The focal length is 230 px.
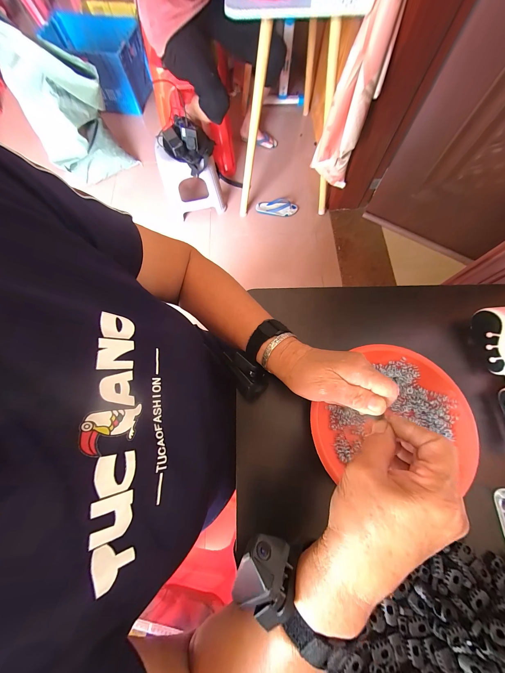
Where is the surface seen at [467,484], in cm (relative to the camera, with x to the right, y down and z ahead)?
(24.1, 16.7, 25.7)

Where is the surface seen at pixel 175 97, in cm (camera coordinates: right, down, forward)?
(-39.2, -122.5, 116.9)

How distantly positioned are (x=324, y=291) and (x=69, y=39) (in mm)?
2360

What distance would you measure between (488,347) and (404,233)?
1.268 metres

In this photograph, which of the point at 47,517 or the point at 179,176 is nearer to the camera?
the point at 47,517

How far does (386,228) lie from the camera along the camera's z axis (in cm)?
132.8

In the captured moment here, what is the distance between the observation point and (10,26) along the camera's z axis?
0.845 m

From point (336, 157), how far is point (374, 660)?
57.01 inches

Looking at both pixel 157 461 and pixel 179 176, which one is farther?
pixel 179 176

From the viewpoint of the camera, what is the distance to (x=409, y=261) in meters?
1.272

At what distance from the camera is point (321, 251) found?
4.207ft

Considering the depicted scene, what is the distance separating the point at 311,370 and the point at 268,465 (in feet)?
0.666

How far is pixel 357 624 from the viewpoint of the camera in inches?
6.00

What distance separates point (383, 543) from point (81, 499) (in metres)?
0.196

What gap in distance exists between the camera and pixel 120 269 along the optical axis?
0.681 feet

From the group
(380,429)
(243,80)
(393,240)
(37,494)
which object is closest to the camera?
(37,494)

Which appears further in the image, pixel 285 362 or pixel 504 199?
pixel 504 199

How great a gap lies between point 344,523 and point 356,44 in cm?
128.6

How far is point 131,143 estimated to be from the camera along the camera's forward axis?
1690 millimetres

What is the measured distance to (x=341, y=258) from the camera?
128.8 centimetres

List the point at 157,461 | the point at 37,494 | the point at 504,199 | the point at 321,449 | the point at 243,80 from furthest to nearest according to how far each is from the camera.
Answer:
the point at 243,80, the point at 504,199, the point at 321,449, the point at 157,461, the point at 37,494

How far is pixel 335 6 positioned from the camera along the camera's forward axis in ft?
2.303

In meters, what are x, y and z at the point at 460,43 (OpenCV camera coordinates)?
(0.651, -0.916, 0.715)
